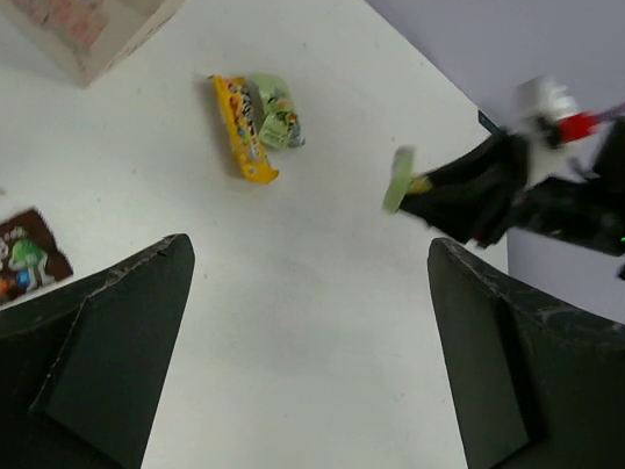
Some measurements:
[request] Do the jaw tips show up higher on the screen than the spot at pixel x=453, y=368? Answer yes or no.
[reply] Yes.
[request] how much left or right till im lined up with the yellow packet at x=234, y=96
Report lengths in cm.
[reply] 9.3 cm left.
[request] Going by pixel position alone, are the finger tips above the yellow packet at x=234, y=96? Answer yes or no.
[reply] No.
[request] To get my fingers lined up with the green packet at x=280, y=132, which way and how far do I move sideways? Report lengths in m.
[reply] 0.048 m left.
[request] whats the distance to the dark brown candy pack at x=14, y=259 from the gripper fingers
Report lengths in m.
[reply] 0.283 m.
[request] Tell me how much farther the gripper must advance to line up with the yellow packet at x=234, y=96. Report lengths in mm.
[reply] 303 mm.
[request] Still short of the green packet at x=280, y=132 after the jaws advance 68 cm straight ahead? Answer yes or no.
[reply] No.
